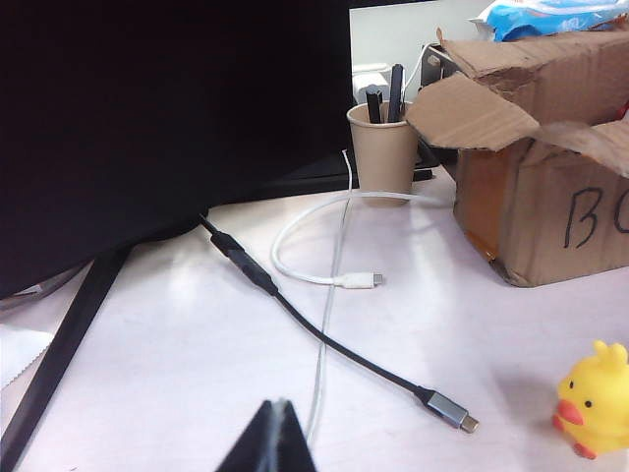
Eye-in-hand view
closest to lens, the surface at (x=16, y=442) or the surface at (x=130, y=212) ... The surface at (x=16, y=442)
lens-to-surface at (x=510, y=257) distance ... 330 millimeters
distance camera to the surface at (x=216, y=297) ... 362 millimeters
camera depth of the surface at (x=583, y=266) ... 341 millimeters
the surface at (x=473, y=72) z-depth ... 341 millimeters
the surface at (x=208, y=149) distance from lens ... 362 millimeters
